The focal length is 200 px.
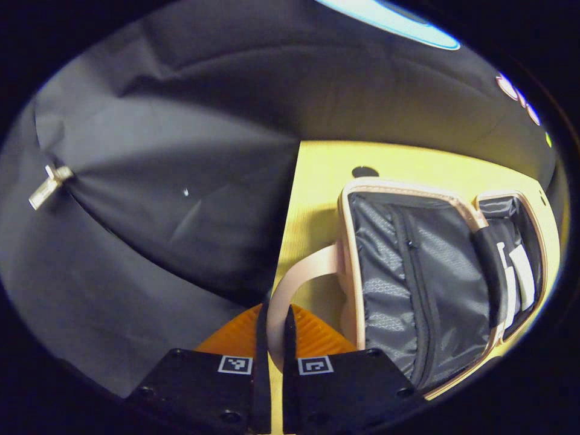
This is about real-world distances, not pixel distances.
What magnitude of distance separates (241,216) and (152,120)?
327 mm

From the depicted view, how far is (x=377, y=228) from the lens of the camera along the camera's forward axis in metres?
0.198

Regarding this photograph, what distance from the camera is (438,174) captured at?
34.1 cm

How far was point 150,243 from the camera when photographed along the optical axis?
0.317 meters

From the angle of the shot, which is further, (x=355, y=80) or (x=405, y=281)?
(x=355, y=80)

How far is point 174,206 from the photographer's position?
1.157ft

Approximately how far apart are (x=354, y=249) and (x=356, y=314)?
6.1 centimetres

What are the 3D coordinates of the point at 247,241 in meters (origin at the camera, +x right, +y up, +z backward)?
(-0.107, -0.068, -0.483)

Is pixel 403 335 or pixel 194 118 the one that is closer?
pixel 403 335

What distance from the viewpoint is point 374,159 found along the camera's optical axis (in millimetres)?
379

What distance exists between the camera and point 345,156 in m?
0.392

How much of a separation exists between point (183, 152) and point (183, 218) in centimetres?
16.1

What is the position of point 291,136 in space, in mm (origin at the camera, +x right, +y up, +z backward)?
(5, 209, -409)

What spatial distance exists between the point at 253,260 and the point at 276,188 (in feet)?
0.708

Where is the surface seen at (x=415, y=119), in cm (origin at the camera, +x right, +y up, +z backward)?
(25.6, 22.5, -28.3)

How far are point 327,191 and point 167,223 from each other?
32.5 centimetres

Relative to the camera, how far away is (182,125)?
272mm

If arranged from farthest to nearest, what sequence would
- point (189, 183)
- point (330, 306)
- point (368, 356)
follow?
point (189, 183) → point (330, 306) → point (368, 356)

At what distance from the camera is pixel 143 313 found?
0.278 metres

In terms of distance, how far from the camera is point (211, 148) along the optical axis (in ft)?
1.115

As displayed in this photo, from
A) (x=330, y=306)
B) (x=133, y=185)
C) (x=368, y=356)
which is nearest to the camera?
(x=368, y=356)

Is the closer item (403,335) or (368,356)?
(368,356)

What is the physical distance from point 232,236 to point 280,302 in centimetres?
36.1
